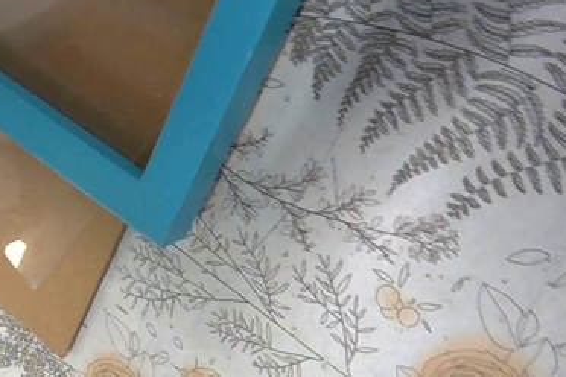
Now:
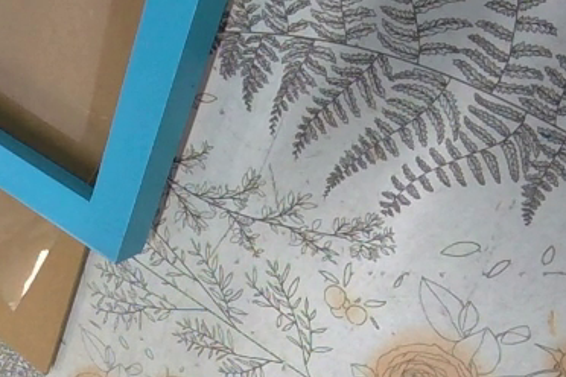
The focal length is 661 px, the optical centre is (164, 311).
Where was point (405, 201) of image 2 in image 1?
[475, 204]
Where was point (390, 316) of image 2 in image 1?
[444, 321]
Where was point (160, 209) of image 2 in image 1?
[208, 194]
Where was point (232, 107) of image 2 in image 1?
[298, 94]
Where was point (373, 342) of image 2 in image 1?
[423, 346]
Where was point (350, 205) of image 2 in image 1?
[415, 205]
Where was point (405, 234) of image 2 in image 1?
[470, 238]
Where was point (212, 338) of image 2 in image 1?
[249, 331]
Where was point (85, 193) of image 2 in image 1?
[135, 172]
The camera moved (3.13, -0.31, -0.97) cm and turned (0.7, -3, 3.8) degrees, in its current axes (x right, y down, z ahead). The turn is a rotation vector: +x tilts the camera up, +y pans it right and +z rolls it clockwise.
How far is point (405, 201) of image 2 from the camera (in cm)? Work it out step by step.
Same point in image 1: (475, 204)
Lens distortion: small
With the camera's turn undone = (475, 204) rotated by (-0.7, 3, -3.8) degrees = (510, 188)
Disparity in x = 510 - 405 = 105 px
Pixels from centre = 510 - 164 = 346 px
Depth = (focal length · move right - pixels from centre · move ahead) / disparity = (661 · 3.13 - 346 · (-0.97)) / 105 = (2068.93 - (-335.62)) / 105 = 2404.55 / 105 = 22.9 cm
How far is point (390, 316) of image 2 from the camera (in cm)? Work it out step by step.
Same point in image 1: (444, 321)
Lens distortion: small
With the camera's turn undone = (444, 321) rotated by (-0.7, 3, -3.8) degrees = (486, 309)
Disparity in x = 486 - 390 = 96 px
Pixels from centre = 486 - 164 = 322 px
Depth = (focal length · move right - pixels from centre · move ahead) / disparity = (661 · 3.13 - 322 · (-0.97)) / 96 = (2068.93 - (-312.34)) / 96 = 2381.27 / 96 = 24.8 cm
